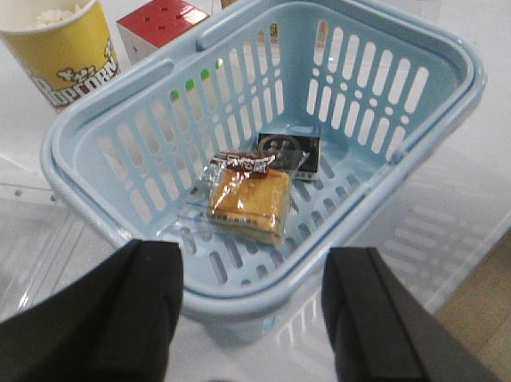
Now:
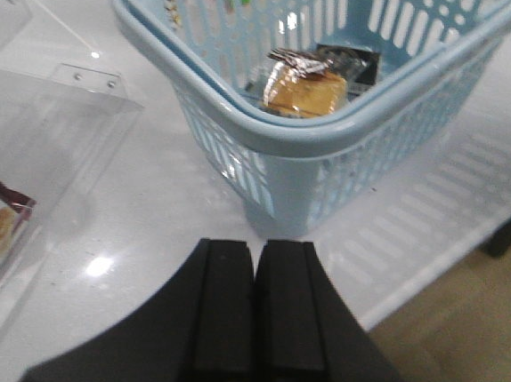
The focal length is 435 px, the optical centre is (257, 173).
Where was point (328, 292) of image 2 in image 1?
on the gripper
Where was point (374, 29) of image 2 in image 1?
[311, 113]
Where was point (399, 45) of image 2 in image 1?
[336, 127]
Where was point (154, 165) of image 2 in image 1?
hidden
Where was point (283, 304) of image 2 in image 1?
on the gripper
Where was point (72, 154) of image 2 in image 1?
[20, 278]
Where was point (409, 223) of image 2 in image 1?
hidden
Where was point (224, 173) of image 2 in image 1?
hidden
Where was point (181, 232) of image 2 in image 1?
hidden
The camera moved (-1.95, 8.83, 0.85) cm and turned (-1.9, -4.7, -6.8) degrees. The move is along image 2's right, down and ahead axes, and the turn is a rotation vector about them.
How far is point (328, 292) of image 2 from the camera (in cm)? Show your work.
Same point in image 1: it moves with the camera, so can't triangulate
Depth ~ 9.2 cm
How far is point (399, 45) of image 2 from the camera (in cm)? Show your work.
Same point in image 1: (336, 127)
Lens distortion: small
Without the rotation = (336, 127) rotated by (1.9, 4.7, 6.8) degrees = (380, 123)
Parallax in y = 123 - 45 = 78 px
Pixels from centre = 123 - 173 = -50 px
Depth = (focal length * move down - pixels from centre * move ahead) / parallax = (435 * 8.83 - (-50) * 0.85) / 78 = (3841.05 - (-42.5)) / 78 = 3883.55 / 78 = 49.8 cm
